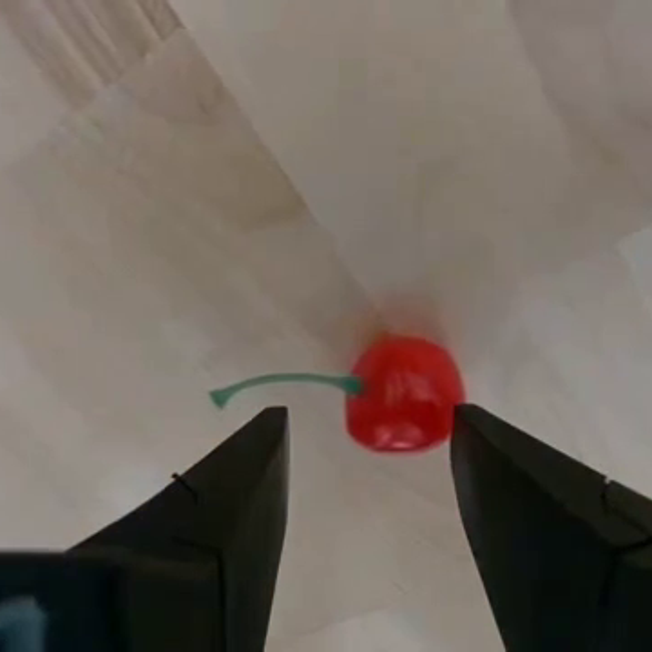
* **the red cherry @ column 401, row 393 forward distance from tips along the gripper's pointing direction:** 0.7 in.
